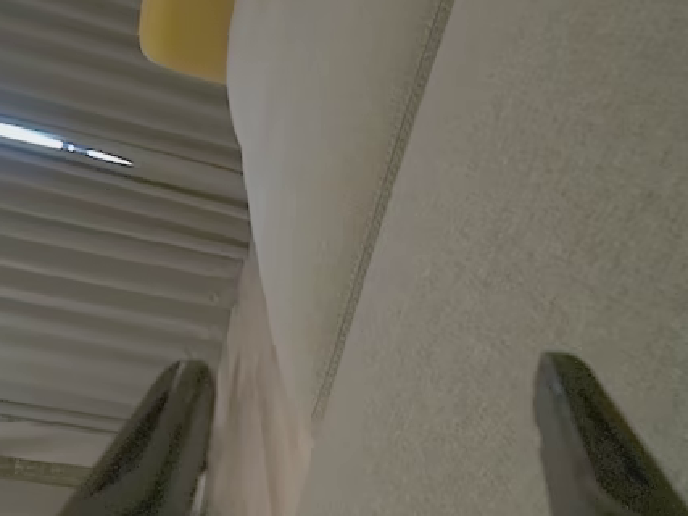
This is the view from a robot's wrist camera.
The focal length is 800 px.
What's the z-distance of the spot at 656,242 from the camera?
It's 18.3 cm away.
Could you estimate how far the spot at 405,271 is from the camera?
Its depth is about 34.6 cm.
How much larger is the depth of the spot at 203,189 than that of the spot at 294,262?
Roughly 312.3 cm farther from the camera.
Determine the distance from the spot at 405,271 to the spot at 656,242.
Just about 16.9 cm.
